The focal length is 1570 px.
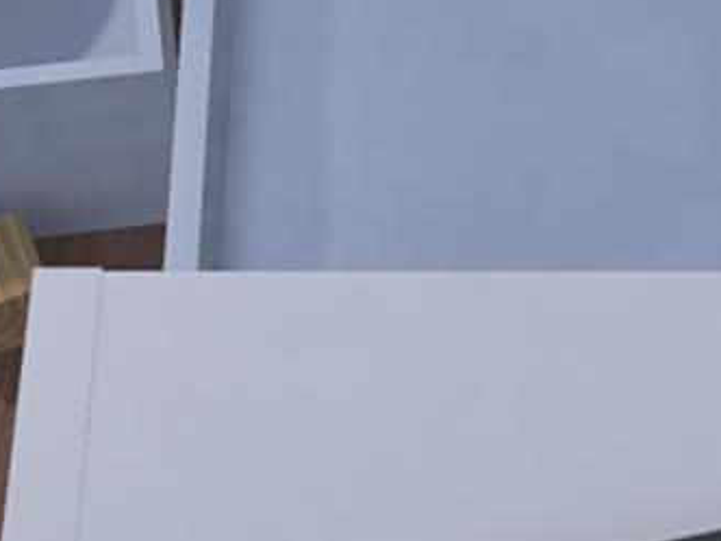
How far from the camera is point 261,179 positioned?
45.5 cm

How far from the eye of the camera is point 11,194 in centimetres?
71.6

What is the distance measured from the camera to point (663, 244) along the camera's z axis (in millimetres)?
443

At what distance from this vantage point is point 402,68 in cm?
47.3

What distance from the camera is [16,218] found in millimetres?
708

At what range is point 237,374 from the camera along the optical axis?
338 mm
